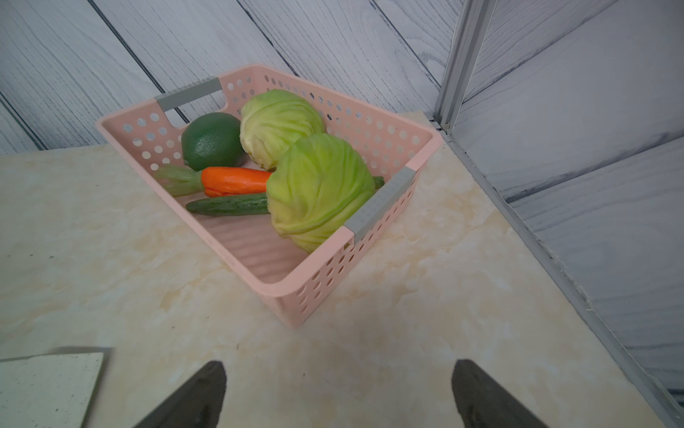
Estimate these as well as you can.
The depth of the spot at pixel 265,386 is 17.0 centimeters.
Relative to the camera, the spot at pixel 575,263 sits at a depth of 27.2 centimeters.
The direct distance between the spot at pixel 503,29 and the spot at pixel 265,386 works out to 45.2 centimeters.
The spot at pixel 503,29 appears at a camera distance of 30.9 centimeters.
